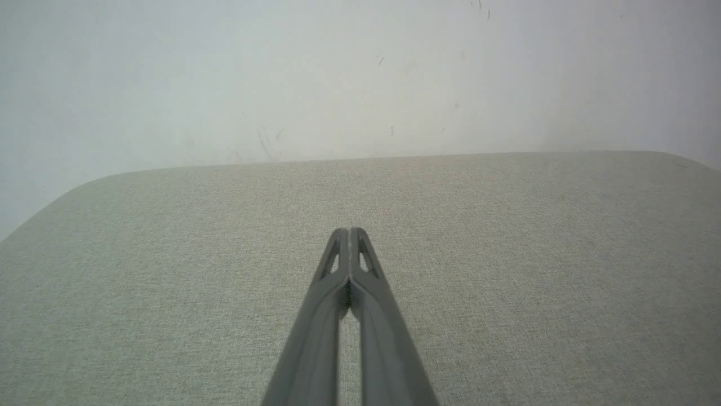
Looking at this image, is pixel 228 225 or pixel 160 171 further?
pixel 160 171

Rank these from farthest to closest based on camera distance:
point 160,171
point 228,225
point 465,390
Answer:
point 160,171 > point 228,225 > point 465,390

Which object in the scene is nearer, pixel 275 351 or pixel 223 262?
pixel 275 351

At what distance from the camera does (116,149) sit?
557 mm

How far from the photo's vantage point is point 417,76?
0.516m

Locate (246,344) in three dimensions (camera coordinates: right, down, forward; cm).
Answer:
(-7.4, 9.8, 18.4)

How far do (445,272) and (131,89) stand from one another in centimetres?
60.6

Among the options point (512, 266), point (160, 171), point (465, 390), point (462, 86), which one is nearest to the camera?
point (465, 390)

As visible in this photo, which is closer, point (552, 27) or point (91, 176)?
point (552, 27)

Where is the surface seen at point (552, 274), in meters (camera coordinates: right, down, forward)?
(0.159, 0.064, 0.223)

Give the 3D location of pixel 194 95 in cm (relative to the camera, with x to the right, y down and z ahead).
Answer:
(-30.0, -18.6, 50.9)

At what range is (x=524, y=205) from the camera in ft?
0.996

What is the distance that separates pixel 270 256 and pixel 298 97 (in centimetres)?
36.7

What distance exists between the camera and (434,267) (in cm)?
23.2

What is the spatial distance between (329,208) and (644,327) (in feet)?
0.903

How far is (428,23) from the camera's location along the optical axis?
0.467 meters

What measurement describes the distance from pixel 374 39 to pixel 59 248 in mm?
508

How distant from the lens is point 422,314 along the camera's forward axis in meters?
0.198

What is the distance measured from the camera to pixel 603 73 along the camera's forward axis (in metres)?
0.531

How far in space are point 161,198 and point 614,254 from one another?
0.487 m

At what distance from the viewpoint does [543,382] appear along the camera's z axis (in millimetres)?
164

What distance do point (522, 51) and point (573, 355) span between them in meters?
0.518

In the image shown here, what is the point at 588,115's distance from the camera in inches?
22.97
